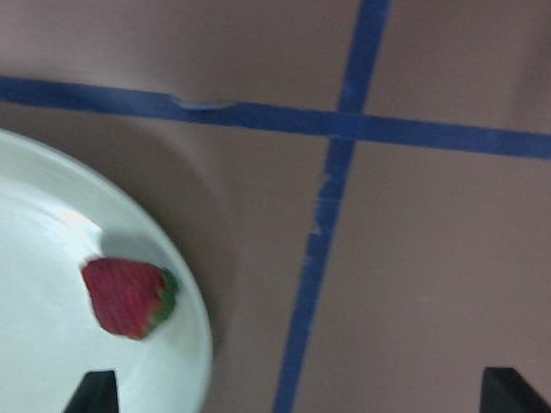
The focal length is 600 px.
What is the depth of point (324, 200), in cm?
23.3
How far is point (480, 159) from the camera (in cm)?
22.4
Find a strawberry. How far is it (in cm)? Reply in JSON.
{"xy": [130, 292], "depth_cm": 22.3}
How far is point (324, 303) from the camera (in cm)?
25.8
